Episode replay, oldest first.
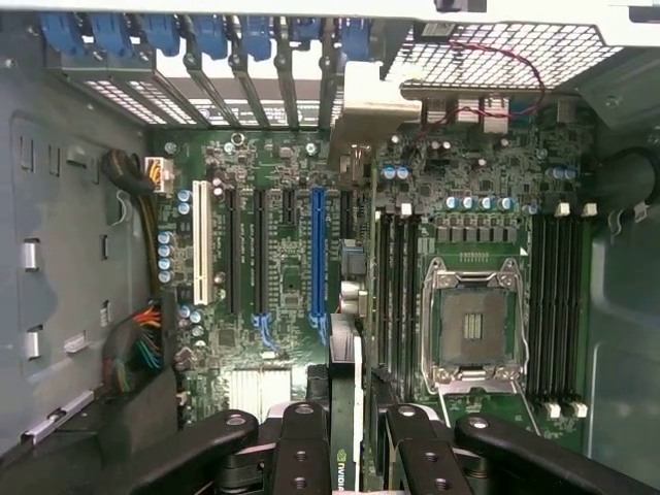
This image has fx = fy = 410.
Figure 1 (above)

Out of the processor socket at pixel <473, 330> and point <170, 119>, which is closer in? point <170, 119>
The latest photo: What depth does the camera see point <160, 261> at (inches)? 11.2 inches
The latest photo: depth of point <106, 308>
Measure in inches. 9.3 inches
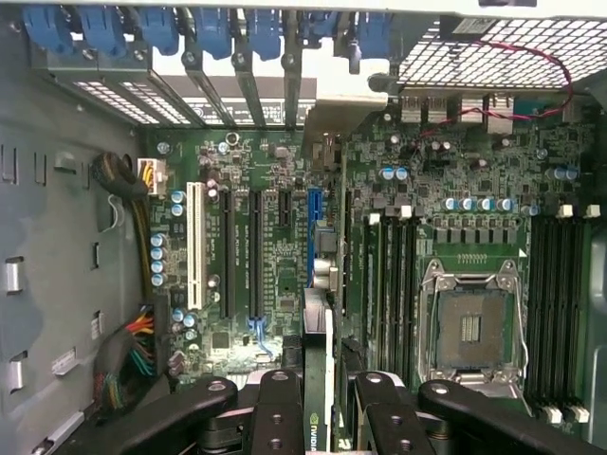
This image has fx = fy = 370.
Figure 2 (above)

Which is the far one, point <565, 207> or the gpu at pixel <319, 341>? point <565, 207>
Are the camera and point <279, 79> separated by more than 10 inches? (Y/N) N
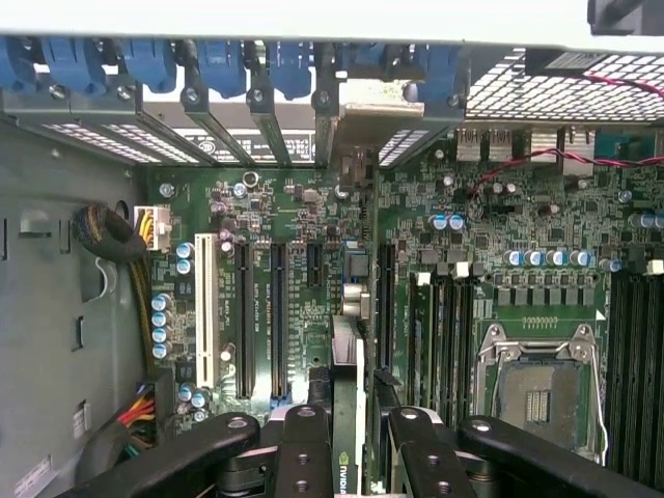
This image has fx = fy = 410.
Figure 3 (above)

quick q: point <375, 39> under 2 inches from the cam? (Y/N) N
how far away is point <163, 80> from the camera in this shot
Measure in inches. 4.6 inches
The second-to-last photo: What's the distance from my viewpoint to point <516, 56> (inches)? 7.1 inches
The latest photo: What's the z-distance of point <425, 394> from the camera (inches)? 9.6 inches
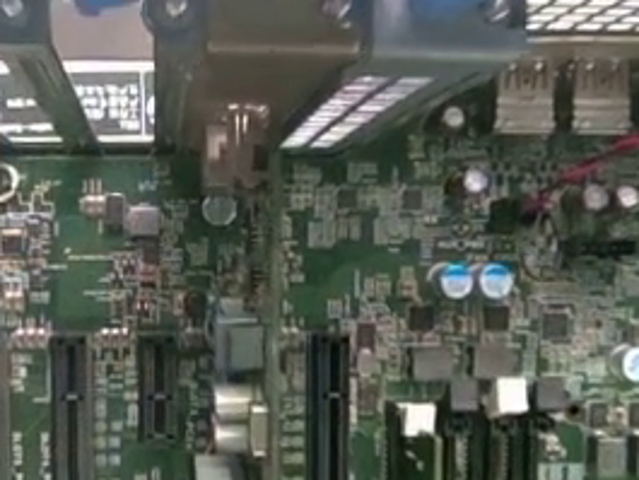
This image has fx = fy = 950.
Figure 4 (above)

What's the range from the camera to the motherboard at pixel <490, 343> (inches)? 9.3 inches
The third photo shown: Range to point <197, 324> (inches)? 9.0 inches
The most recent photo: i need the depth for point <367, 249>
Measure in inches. 9.3 inches
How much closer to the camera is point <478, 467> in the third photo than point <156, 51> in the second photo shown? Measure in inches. 2.2 inches
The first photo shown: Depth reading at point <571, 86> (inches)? 9.9 inches
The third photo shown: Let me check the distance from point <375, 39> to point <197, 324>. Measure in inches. 7.3 inches
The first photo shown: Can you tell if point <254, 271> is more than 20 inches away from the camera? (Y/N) N
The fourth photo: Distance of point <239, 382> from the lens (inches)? 6.7 inches
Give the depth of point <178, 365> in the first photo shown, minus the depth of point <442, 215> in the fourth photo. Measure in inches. 1.9 inches
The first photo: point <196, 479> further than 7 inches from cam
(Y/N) N
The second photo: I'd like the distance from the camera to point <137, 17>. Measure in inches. 5.5 inches
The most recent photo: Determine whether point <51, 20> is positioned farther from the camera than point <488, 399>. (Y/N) N
